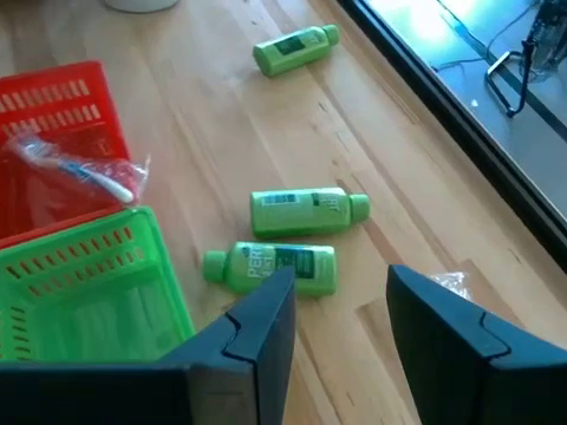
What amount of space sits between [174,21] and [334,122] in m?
0.231

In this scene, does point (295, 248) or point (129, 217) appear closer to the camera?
point (129, 217)

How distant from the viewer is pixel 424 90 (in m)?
0.403

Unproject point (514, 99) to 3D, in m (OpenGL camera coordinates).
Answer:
(1.033, 0.505, -1.629)

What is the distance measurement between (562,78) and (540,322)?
1977 mm

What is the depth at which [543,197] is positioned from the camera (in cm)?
33.0

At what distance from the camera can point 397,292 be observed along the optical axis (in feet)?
0.304

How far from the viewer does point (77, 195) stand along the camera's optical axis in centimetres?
32.8

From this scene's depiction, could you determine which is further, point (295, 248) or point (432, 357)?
point (295, 248)

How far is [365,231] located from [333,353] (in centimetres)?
10.5

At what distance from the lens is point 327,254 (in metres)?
0.286

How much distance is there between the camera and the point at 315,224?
0.304m

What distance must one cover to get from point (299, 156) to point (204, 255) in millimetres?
136

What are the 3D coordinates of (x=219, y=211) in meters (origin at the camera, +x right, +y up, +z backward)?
(-0.054, 0.001, -0.329)

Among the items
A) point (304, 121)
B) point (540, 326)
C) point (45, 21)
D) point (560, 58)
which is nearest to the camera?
point (540, 326)

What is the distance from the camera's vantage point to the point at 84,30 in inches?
17.14

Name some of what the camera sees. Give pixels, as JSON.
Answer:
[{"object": "clear wrapped toothbrush", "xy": [79, 171]}]

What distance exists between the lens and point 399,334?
9.3 cm
